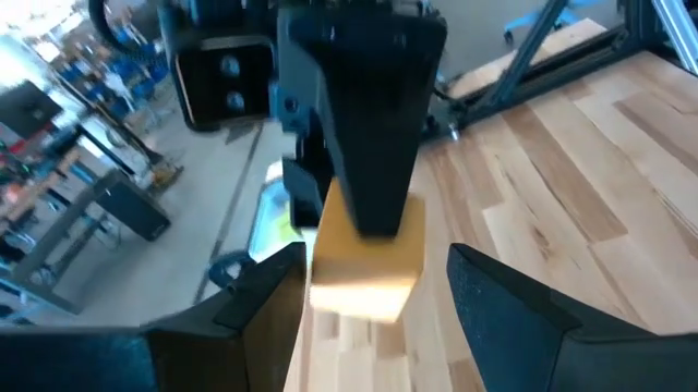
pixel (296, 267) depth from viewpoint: 8.9 centimeters
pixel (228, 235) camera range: 256.8 centimeters
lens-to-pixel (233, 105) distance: 16.4 centimeters
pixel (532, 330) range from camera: 6.7 centimeters
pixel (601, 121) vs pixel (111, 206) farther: pixel (111, 206)
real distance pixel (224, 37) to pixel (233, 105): 3.0 centimeters
